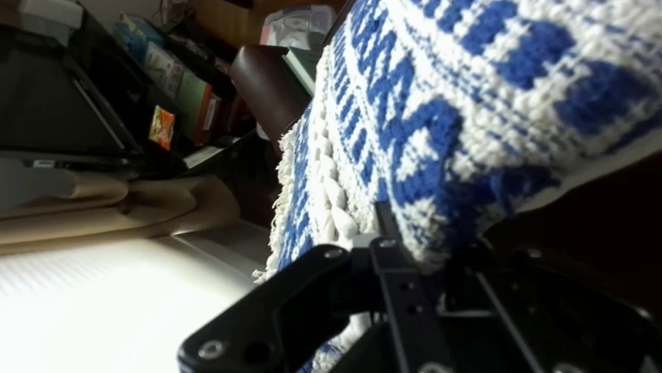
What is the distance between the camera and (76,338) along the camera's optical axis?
67.2cm

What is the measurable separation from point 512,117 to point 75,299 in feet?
3.079

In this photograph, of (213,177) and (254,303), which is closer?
(254,303)

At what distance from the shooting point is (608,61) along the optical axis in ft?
0.270

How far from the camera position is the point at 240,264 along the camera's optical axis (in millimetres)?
1165

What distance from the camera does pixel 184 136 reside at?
4.684ft

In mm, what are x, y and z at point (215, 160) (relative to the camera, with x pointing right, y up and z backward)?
(-446, 103, -1436)

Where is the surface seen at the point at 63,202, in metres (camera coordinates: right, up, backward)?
(-0.720, -0.038, -1.013)

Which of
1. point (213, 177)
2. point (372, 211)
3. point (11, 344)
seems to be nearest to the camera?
point (372, 211)

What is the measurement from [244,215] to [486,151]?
1.594 meters

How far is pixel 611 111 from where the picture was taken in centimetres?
8.6

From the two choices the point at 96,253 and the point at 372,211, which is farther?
the point at 96,253

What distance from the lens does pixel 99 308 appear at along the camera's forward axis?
2.534 ft

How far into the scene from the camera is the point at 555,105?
0.090m

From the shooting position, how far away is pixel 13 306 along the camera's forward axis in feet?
2.387

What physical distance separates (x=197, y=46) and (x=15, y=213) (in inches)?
42.71

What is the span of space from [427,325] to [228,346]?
0.044m

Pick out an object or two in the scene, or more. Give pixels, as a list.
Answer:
- pillow (413, 103)
